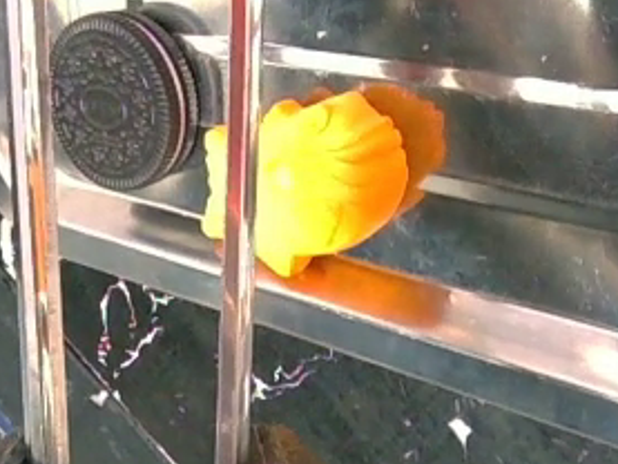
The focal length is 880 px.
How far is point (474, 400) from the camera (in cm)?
21.0
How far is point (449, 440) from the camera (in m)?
0.218
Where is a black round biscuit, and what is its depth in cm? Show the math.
Location: (126, 92)
Edges: (124, 12), (124, 188)
Apparent span = 188 - 12 = 176 px
Real span ≈ 4.5 cm
Depth = focal length · real span / apparent span = 880 · 4.5 / 176 = 22.5 cm
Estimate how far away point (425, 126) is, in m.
0.190
